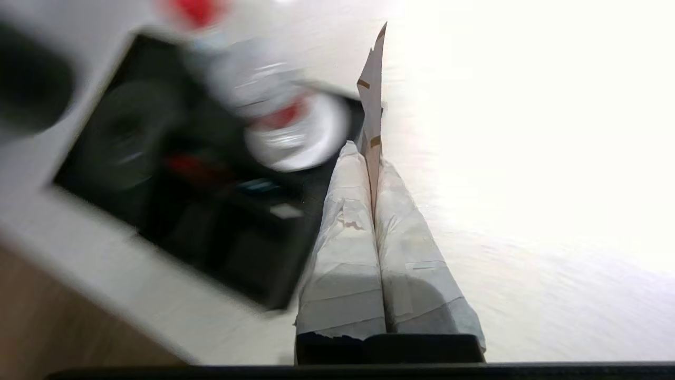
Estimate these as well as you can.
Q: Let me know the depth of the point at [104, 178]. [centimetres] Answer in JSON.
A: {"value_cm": 40}
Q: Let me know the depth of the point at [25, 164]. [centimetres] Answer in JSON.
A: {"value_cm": 43}
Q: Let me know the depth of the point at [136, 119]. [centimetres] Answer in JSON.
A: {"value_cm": 40}
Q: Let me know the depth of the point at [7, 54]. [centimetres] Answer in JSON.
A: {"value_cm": 39}
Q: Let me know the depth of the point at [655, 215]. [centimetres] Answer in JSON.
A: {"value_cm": 29}
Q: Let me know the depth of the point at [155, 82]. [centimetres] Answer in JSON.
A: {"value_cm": 42}
